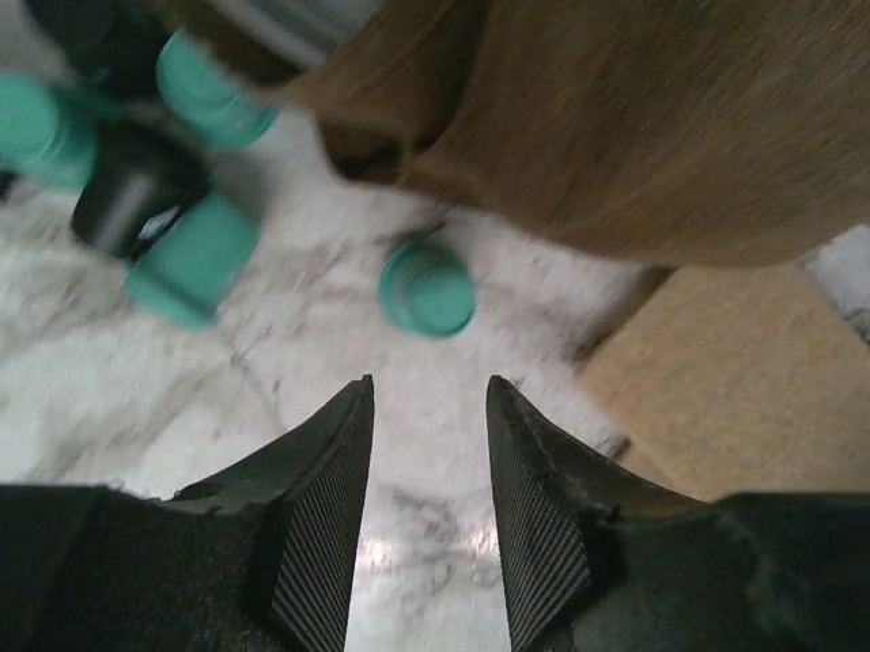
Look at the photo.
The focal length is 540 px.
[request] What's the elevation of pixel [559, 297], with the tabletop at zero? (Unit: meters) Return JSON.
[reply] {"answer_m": 0.000}
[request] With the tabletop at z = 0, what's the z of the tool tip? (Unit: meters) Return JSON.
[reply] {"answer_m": 0.076}
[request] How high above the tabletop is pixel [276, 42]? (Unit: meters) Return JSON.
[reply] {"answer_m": 0.085}
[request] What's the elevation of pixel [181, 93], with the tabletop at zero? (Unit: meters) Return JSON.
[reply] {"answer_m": 0.040}
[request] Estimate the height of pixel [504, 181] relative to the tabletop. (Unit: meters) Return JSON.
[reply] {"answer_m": 0.090}
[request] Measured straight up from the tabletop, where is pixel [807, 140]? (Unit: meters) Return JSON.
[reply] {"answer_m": 0.104}
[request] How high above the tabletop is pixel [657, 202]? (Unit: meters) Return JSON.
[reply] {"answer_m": 0.073}
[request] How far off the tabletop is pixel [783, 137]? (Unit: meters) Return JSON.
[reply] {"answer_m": 0.104}
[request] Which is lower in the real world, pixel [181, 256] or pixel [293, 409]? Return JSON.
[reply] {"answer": "pixel [293, 409]"}
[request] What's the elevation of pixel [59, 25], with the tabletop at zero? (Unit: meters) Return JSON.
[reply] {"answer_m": 0.039}
